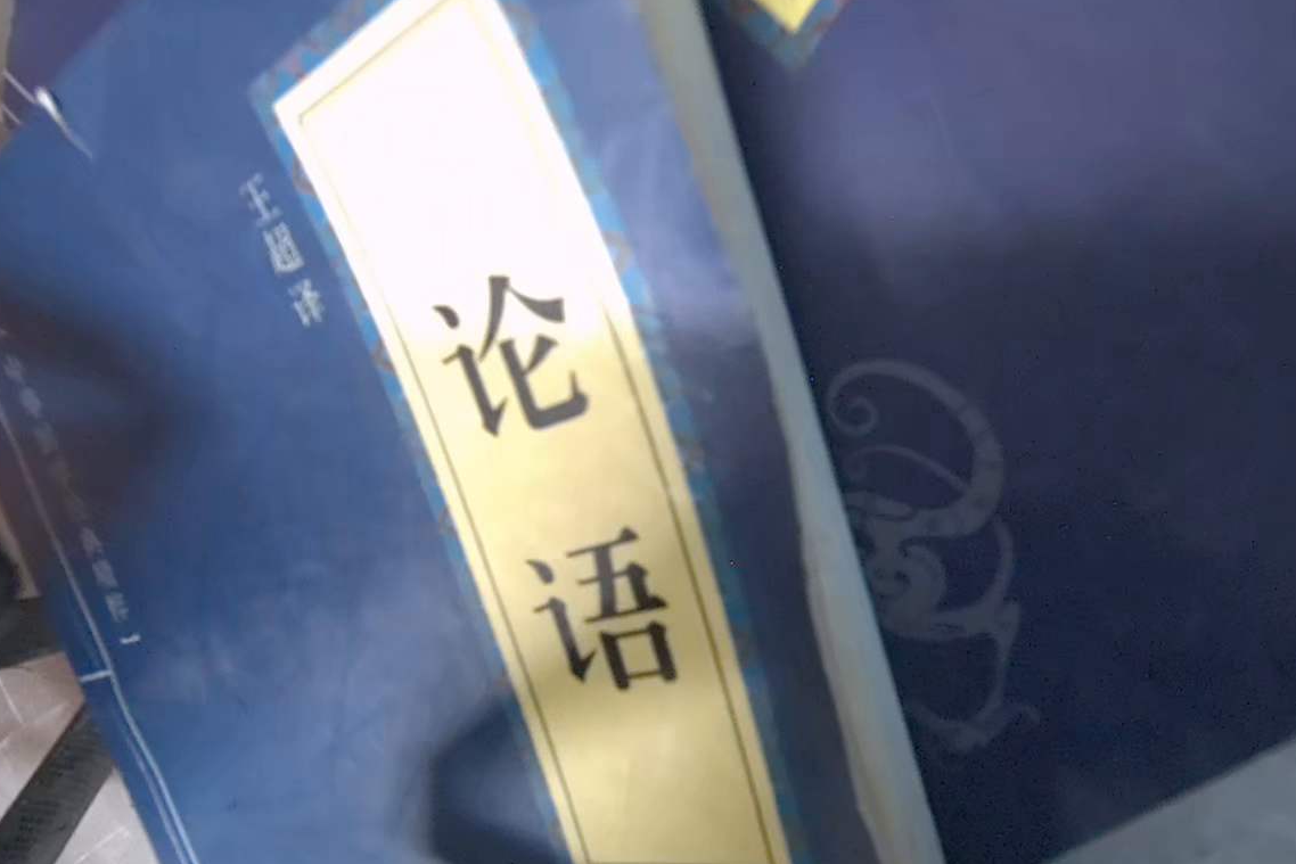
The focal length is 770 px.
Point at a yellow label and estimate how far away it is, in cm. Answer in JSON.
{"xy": [420, 126], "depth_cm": 7.4}
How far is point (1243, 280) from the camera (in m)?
0.075
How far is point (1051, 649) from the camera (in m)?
0.092
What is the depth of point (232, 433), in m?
0.098
